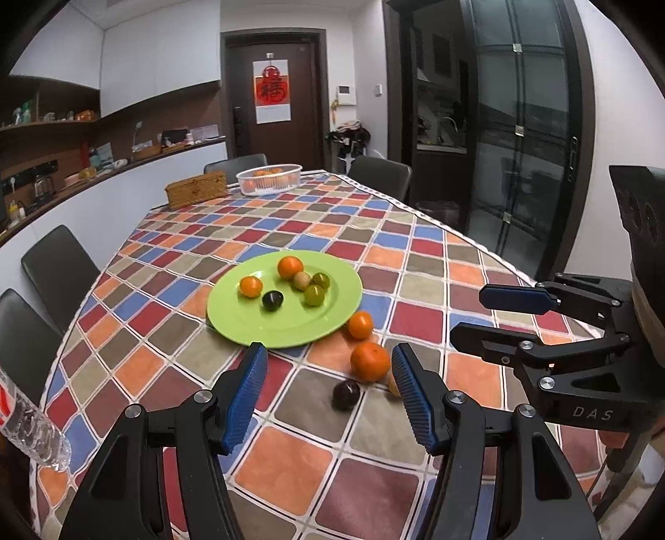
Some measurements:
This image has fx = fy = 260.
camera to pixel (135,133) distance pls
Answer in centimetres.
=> 140.9
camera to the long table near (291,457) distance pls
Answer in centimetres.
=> 18.1
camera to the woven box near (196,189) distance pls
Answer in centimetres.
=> 85.6
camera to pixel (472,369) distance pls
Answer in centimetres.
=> 24.4
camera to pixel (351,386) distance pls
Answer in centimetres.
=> 22.1
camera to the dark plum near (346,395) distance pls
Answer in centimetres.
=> 21.5
